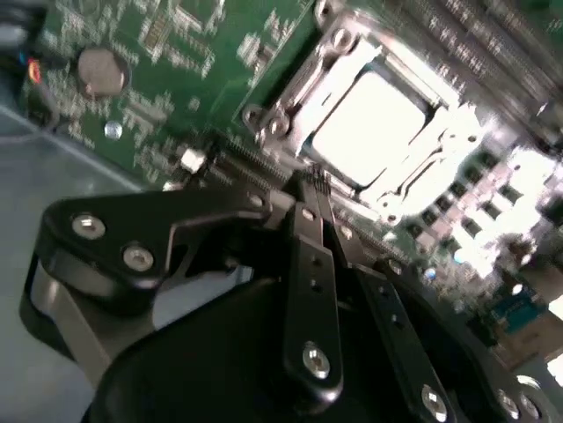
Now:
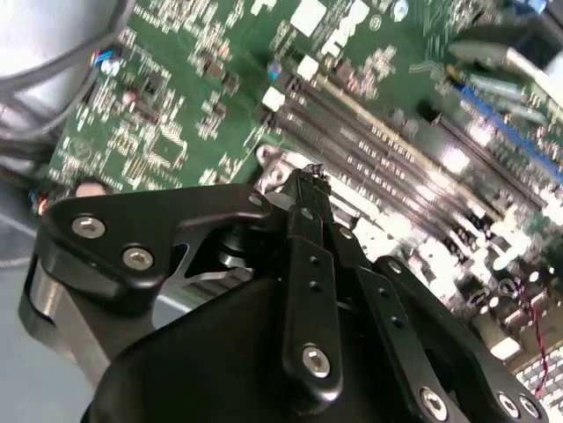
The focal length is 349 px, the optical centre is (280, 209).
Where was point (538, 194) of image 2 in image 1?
out of view
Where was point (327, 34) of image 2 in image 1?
out of view
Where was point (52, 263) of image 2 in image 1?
on the gripper
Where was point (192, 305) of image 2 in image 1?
hidden
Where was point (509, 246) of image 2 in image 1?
out of view
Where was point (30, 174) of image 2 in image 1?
[20, 52]
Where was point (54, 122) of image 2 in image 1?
out of view
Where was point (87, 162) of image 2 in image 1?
[94, 21]
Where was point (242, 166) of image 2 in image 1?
[295, 29]
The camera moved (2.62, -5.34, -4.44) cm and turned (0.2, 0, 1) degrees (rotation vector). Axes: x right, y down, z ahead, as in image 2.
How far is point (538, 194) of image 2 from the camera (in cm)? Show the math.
Match in image 1: out of view, so can't triangulate
Estimated depth ≈ 20.3 cm
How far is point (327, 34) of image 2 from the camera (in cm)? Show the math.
Match in image 1: out of view, so can't triangulate
Estimated depth ≈ 16.4 cm
